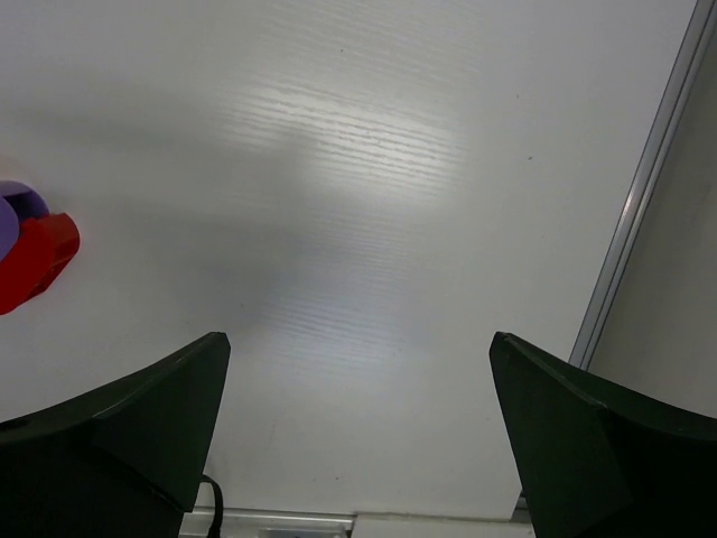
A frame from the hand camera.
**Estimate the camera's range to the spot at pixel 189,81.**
245 millimetres

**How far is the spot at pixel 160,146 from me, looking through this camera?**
252 millimetres

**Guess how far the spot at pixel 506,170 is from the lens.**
290 millimetres

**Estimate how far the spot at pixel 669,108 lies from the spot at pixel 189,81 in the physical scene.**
310 millimetres

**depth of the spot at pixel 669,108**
298 millimetres

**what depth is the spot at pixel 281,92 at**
255 millimetres

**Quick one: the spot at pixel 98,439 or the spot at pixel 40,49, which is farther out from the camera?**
The spot at pixel 40,49

